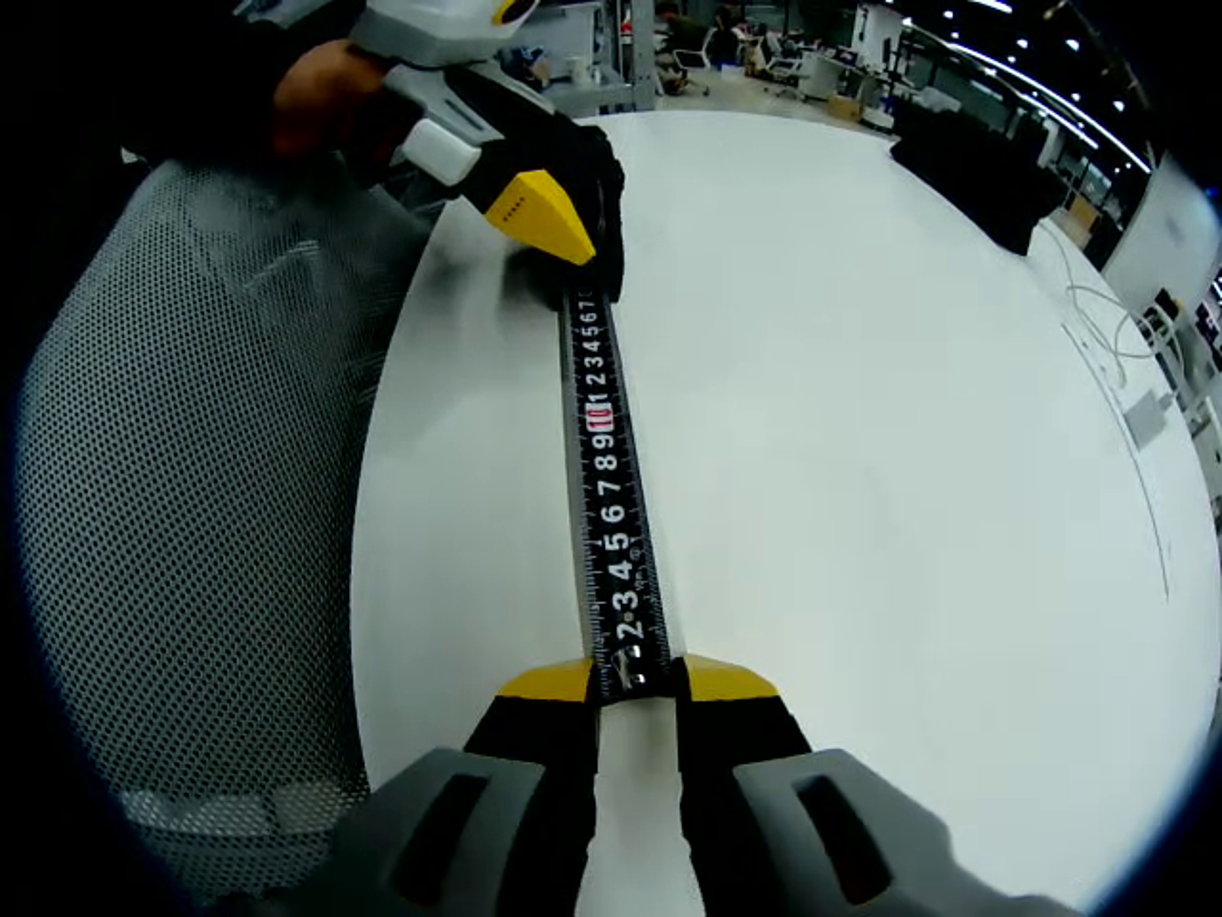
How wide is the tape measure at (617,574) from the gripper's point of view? 2.4 cm.
